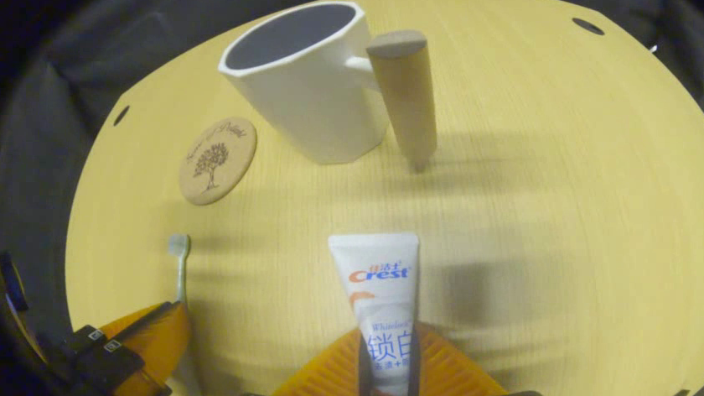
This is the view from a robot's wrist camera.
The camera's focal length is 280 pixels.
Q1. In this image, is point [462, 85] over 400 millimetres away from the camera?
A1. no

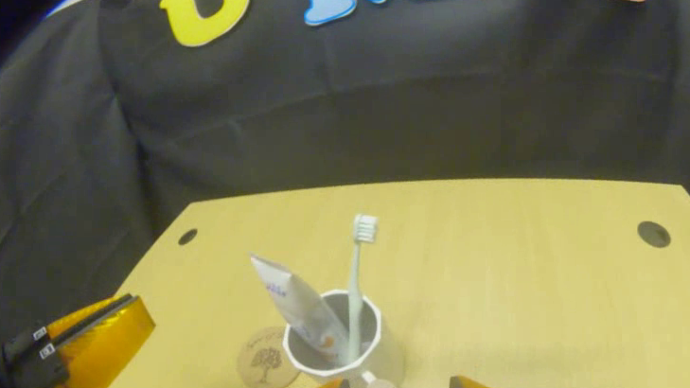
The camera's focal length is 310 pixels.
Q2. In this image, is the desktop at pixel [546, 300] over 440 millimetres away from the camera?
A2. no

